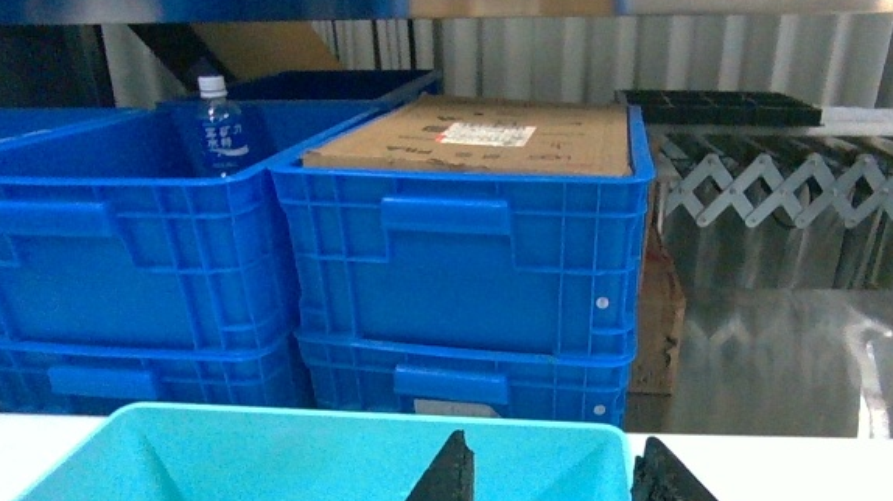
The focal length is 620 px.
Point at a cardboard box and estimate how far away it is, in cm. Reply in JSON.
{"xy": [478, 136], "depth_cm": 66.3}
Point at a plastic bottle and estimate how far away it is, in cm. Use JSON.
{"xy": [213, 123], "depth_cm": 78.1}
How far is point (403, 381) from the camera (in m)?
0.566
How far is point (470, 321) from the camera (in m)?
0.552
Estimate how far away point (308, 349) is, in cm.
58.9
